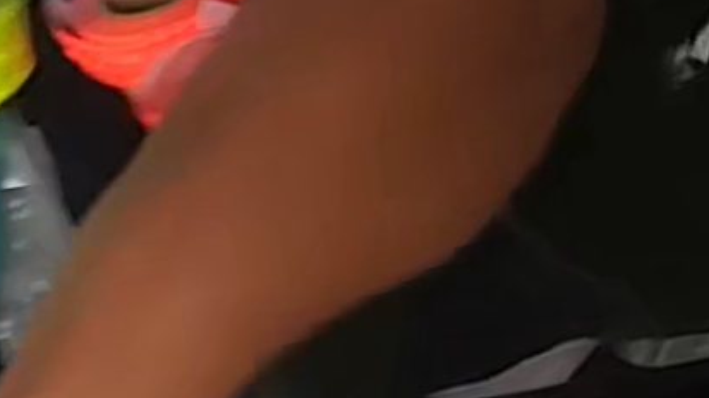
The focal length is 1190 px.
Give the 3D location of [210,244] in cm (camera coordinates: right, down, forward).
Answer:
(-2.2, 0.7, 17.8)

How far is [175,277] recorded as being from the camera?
17.7 cm

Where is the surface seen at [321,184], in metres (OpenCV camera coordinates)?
(-0.005, -0.002, 0.180)

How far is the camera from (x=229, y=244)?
17.8cm

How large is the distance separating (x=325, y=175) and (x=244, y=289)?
0.069 feet

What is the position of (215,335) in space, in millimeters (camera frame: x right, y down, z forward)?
(-21, 20, 177)

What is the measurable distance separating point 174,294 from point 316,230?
0.023 meters

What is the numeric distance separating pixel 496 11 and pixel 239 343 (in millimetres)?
65

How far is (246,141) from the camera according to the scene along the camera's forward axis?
180 millimetres

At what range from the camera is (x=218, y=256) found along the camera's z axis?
177 millimetres

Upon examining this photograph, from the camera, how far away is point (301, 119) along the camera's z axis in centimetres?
18.0

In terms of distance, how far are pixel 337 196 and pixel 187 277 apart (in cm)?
2.6

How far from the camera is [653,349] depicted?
582 millimetres

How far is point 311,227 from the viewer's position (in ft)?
0.590

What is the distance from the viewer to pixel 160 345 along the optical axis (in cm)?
17.6

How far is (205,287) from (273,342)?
0.044 feet

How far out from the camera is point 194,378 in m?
0.176
